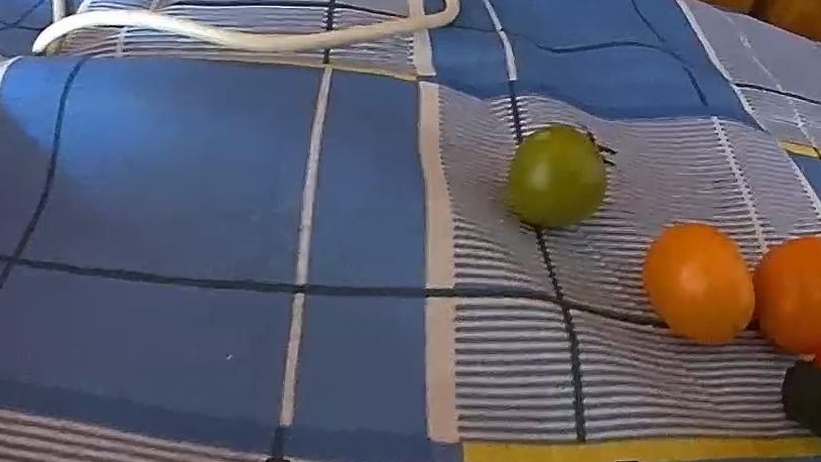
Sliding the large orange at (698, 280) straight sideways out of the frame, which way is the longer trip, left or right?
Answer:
left
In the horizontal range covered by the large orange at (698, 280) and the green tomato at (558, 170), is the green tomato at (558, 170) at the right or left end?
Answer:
left
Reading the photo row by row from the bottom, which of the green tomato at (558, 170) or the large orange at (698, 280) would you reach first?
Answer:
the large orange
